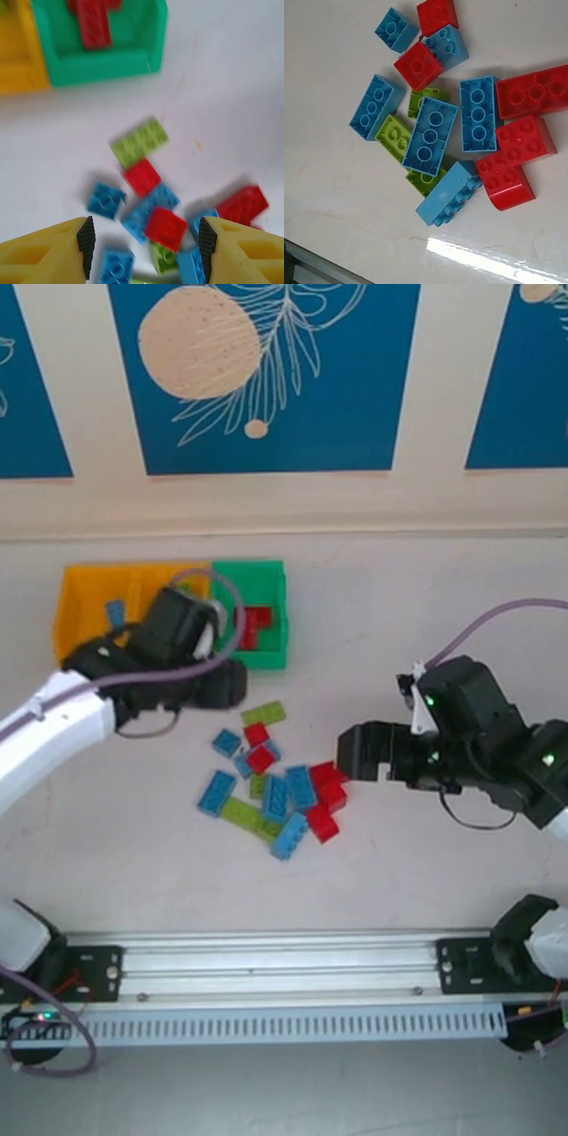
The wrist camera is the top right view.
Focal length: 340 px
end effector tip to the legos seen at [438, 119] distance	208 millimetres
